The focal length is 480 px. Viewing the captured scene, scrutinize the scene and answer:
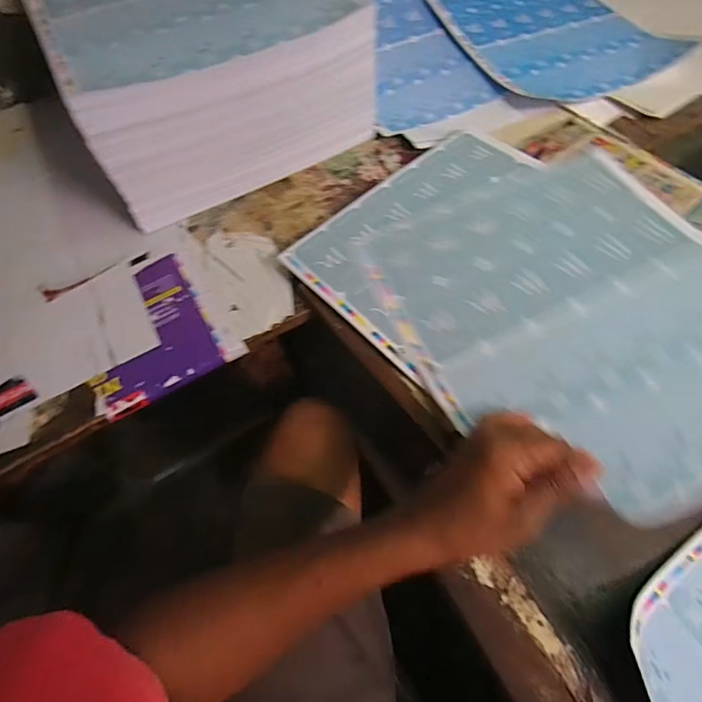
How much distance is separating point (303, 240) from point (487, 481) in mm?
372

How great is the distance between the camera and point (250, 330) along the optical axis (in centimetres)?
55.7

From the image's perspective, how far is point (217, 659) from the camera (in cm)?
35.8

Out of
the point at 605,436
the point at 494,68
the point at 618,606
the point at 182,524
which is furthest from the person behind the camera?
the point at 182,524

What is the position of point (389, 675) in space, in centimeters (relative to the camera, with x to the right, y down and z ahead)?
(4.3, 33.8, 54.1)

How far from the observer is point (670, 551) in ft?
1.702

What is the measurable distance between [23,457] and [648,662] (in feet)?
2.094

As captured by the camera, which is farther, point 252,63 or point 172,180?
point 172,180

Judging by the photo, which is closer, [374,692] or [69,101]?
[69,101]

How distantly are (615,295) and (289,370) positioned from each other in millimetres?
434

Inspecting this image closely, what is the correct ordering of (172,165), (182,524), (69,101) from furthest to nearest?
(182,524), (172,165), (69,101)

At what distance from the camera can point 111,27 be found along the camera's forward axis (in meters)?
0.538

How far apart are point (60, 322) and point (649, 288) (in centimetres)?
66.6

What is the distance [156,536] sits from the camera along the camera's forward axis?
1.095m

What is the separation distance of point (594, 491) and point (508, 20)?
0.844 m

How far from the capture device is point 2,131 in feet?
2.429

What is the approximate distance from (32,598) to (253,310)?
2.960ft

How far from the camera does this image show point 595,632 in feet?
1.630

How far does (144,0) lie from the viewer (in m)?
0.565

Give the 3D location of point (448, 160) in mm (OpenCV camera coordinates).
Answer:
(136, -267, 636)

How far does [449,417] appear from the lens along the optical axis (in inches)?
17.61

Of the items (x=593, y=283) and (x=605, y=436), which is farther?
(x=593, y=283)

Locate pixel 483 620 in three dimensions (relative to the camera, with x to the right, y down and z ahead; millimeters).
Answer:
(133, 264, 502)
